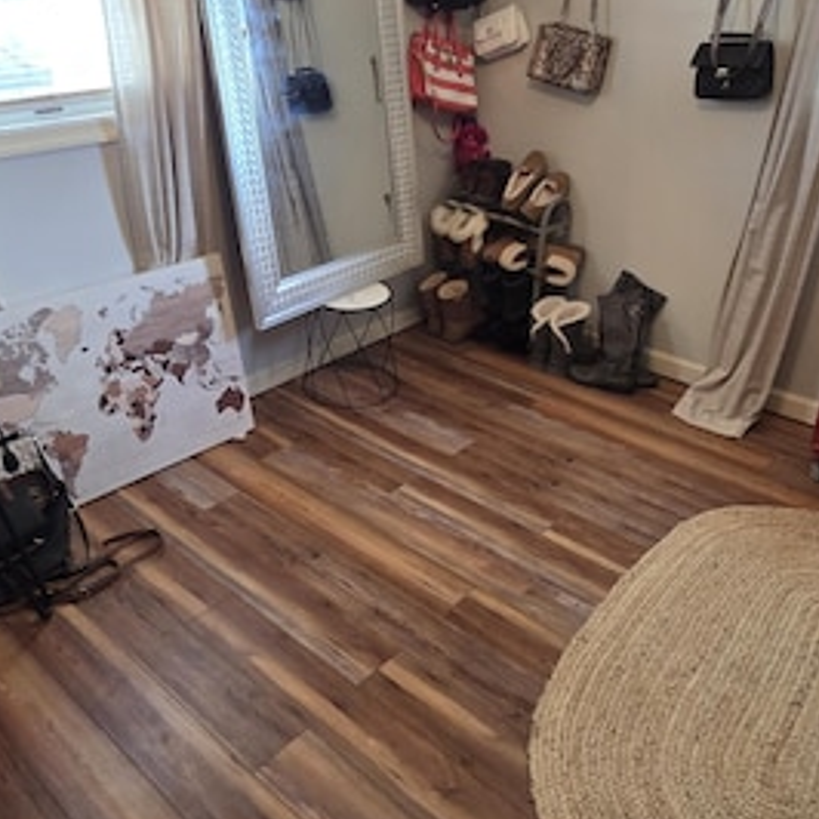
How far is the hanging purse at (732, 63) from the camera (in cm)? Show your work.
Edges: (691, 66), (775, 66)
Actual size parallel to the image plane ≈ 27.4 cm
Apparent size = 775 − 691 = 84 px
Focal length ≈ 770 px
Depth = focal length × actual size / apparent size = 770 × 27.4 / 84 = 251.2 cm
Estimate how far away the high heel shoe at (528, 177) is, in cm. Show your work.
Edges: (544, 153), (502, 206)
Actual size parallel to the image plane ≈ 27.8 cm
Apparent size = √((544 − 502)² + (206 − 153)²) = 68 px
Depth = focal length × actual size / apparent size = 770 × 27.8 / 68 = 314.8 cm
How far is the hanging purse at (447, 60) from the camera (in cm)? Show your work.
Edges: (443, 19), (443, 113)
Actual size parallel to the image plane ≈ 38.4 cm
Apparent size = 113 − 19 = 94 px
Depth = focal length × actual size / apparent size = 770 × 38.4 / 94 = 314.6 cm
